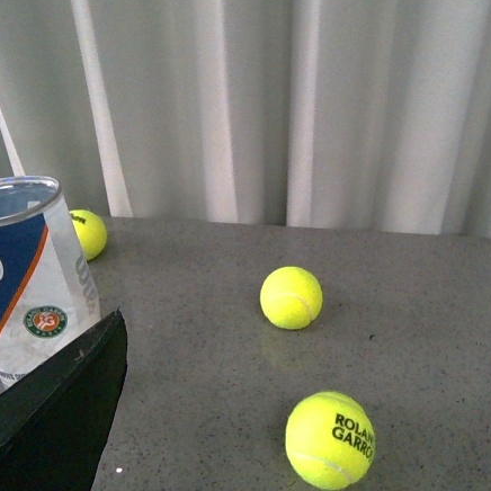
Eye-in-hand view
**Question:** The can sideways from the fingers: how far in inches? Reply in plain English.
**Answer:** Best guess: 7.0 inches to the left.

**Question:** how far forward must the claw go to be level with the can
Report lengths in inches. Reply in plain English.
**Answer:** Around 6.5 inches forward.

